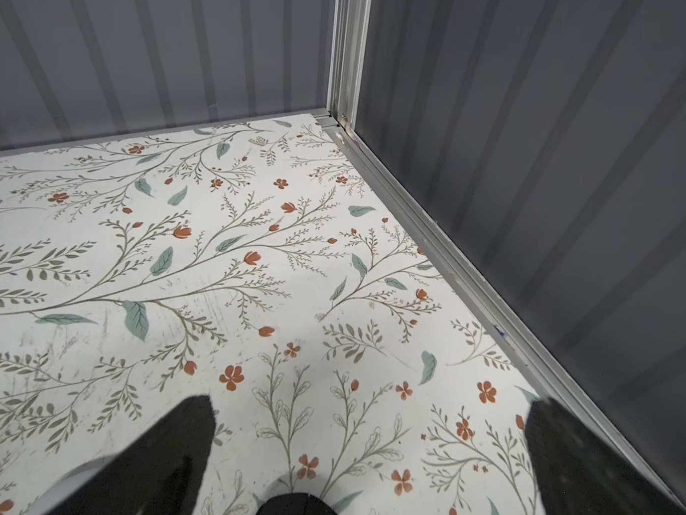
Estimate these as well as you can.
gripper-frame vertical shift to the black mouse (millimeters): down: 132
the black mouse along-axis offset from the fingertips (millimeters): 40
the black mouse L/R of the gripper: left
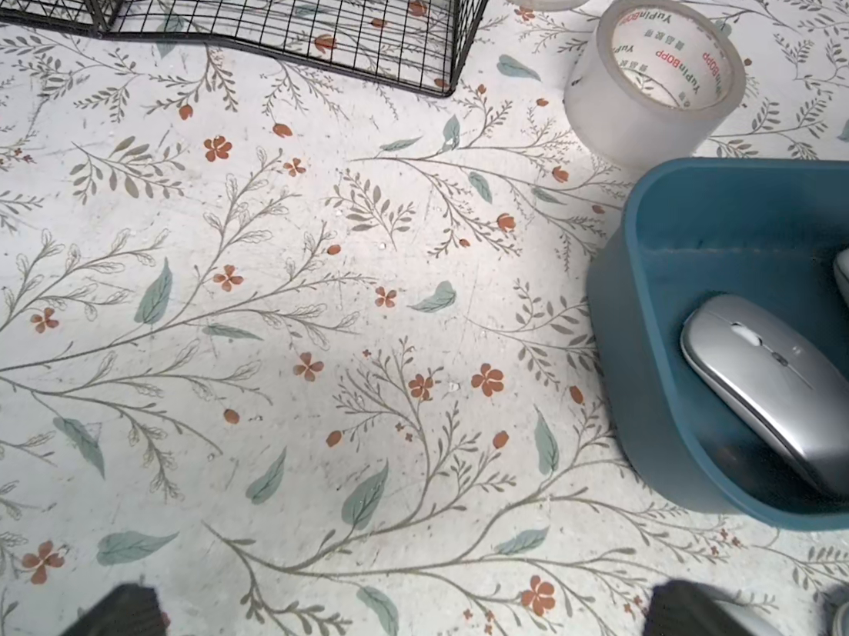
gripper-frame vertical shift to the tape roll seen at (x=671, y=86) (millimeters): up: 57
the storage box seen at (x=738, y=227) along-axis offset from the fingertips (millimeters): 229
the storage box L/R of the gripper: right
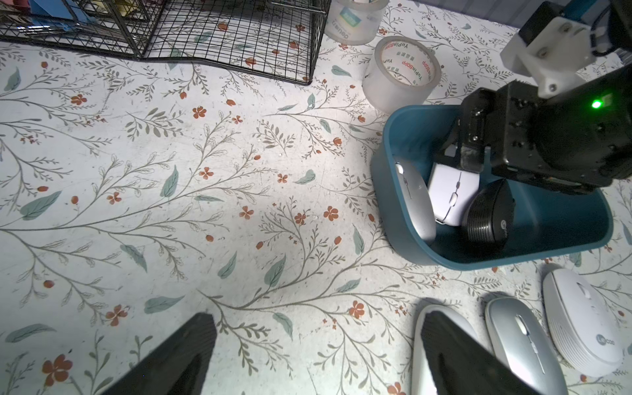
gripper-frame vertical shift to the tape roll seen at (x=402, y=55) (millimeters): up: 115
the tape roll seen at (x=402, y=55) along-axis offset from the fingertips (millimeters): 318
the white mouse seen at (x=573, y=299) L/R of the gripper: right
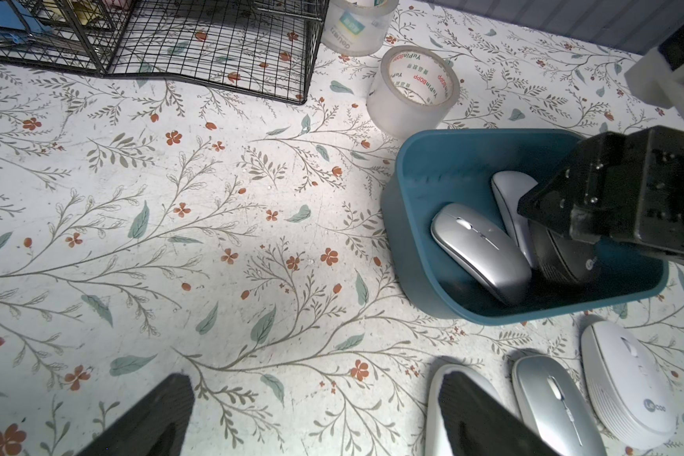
gripper-frame vertical shift to the tape roll seen at (x=408, y=84) (millimeters): up: 96
the white mouse seen at (x=626, y=374) along-axis offset from the fingertips (millimeters): 94
the tape roll seen at (x=408, y=84) L/R of the gripper: right
